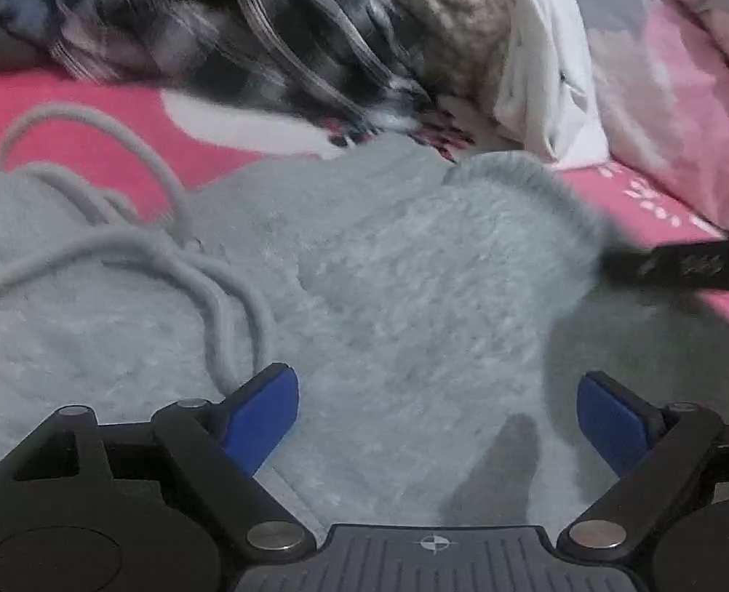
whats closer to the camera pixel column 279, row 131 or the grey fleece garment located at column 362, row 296 The grey fleece garment located at column 362, row 296, I think.
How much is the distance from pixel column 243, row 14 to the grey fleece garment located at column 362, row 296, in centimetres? I'd say 15.3 centimetres.
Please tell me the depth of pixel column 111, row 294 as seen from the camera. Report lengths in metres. It's roughly 0.144 metres from the lens.
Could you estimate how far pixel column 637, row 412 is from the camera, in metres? That's 0.105 metres.
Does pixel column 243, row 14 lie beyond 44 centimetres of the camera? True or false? False.
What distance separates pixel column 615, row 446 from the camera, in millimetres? Estimated at 114 millimetres.
